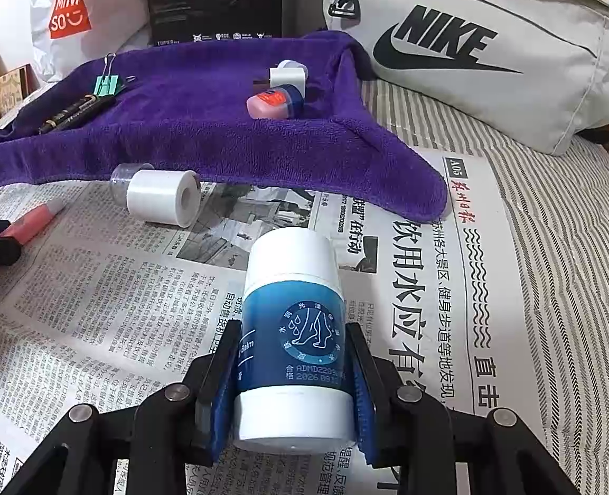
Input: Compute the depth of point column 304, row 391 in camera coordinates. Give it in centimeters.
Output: Roughly 7.8 cm from the viewpoint.
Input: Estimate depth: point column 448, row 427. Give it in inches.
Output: Estimated at 2.5 in.
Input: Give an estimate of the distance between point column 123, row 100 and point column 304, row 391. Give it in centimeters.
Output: Looks like 32.4 cm.
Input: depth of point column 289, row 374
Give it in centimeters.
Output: Depth: 8.1 cm.
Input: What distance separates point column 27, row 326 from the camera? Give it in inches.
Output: The depth is 4.5 in.
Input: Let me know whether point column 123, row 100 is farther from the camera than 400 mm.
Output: Nope.
